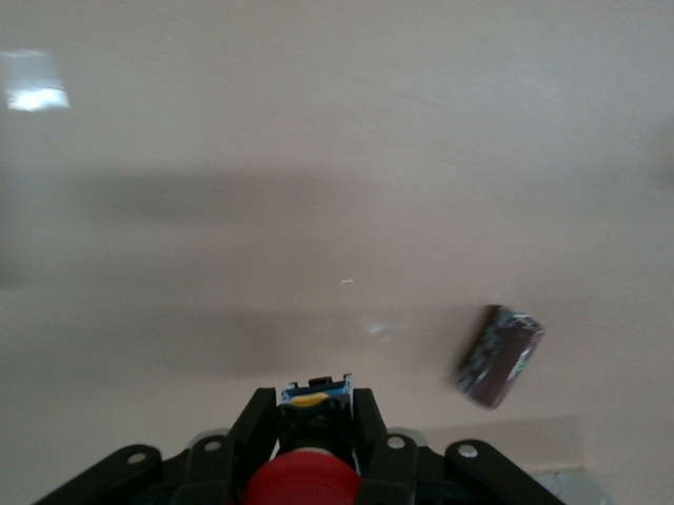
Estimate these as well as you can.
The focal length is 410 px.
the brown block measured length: 7 centimeters.
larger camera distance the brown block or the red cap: The brown block.
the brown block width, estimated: 4 centimeters.
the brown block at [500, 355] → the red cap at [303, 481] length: 18 centimeters.
